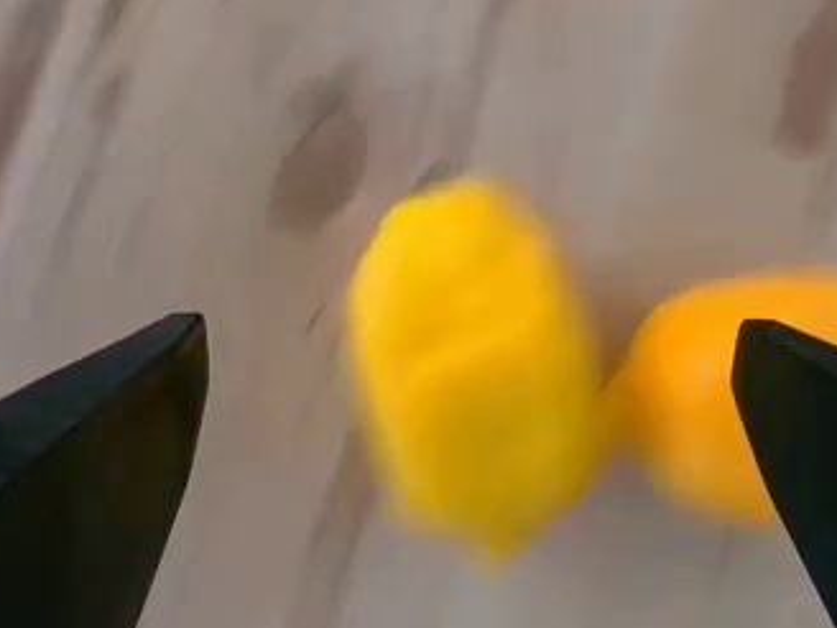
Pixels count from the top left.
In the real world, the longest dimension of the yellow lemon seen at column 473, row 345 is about 64 mm.
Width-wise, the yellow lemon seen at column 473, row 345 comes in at 42 mm.
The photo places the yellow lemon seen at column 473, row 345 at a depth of 140 mm.
